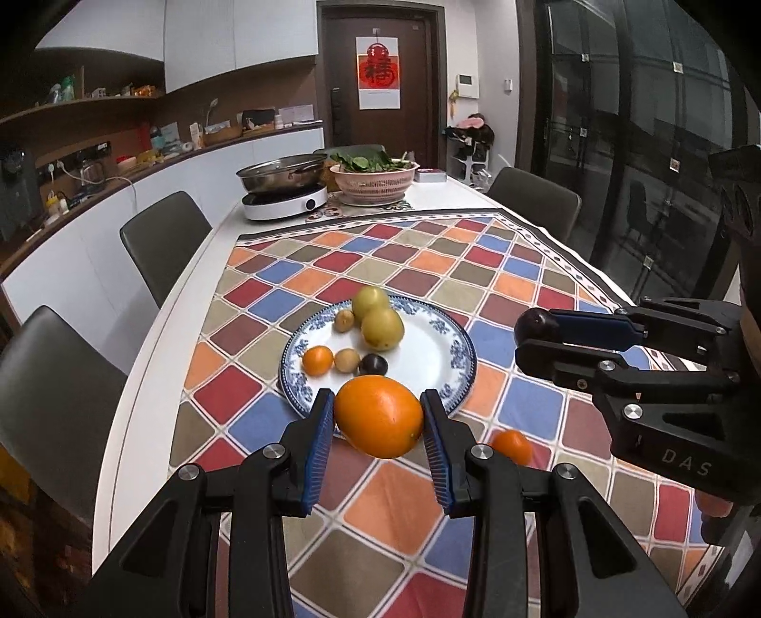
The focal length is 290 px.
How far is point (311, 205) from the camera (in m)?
0.69
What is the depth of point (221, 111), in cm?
142.4
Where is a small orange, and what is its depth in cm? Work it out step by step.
Pixel: (376, 412)
Edge pixels: (337, 393), (418, 438)
Size in pixels = √((418 - 337)² + (438 - 393)²) = 93 px
Actual size ≈ 3.6 cm
Depth = focal length × actual size / size in pixels = 290 × 3.6 / 93 = 11.2 cm
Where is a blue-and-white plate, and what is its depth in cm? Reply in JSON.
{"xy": [434, 355], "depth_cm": 33.0}
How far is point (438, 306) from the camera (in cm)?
40.4
